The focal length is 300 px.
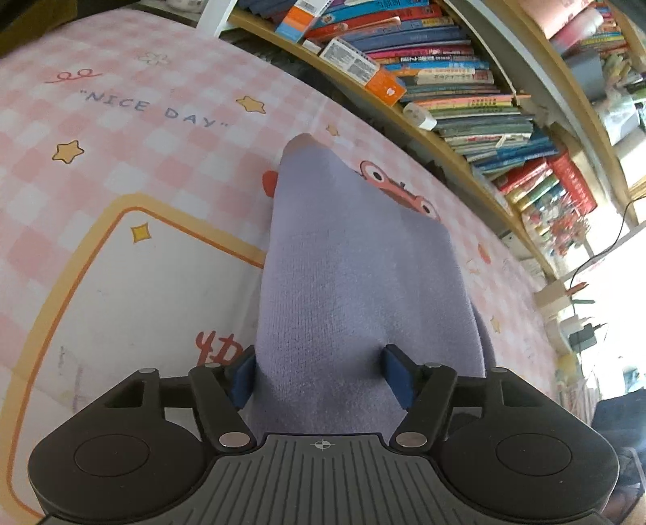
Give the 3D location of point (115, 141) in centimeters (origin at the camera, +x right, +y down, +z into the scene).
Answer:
(-15.9, -10.4, 17.2)

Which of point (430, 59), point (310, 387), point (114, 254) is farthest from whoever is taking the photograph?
point (430, 59)

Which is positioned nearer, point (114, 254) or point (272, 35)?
point (114, 254)

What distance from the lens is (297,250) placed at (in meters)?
0.148

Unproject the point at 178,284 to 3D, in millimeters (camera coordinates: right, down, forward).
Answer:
(-83, 4, 159)

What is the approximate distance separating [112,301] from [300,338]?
0.104 m

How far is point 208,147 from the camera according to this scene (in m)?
0.222

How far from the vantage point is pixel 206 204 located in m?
0.195

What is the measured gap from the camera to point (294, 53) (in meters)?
0.373

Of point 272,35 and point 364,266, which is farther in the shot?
point 272,35

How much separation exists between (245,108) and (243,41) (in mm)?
258

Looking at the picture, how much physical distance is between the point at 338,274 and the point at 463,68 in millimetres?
491

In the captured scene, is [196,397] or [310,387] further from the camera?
[310,387]

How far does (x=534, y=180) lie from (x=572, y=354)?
0.406 meters

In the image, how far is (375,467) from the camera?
52 millimetres

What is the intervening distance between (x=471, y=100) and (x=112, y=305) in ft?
1.939

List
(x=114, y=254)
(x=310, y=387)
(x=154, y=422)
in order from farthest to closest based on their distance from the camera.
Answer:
(x=114, y=254) → (x=310, y=387) → (x=154, y=422)

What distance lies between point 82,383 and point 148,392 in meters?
0.073

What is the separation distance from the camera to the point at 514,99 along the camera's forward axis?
0.416 metres

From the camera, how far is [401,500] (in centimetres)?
4.3

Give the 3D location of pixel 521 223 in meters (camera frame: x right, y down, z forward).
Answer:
(0.467, -0.129, 0.594)

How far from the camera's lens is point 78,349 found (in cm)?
11.0

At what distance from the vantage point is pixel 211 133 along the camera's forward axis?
0.757 ft
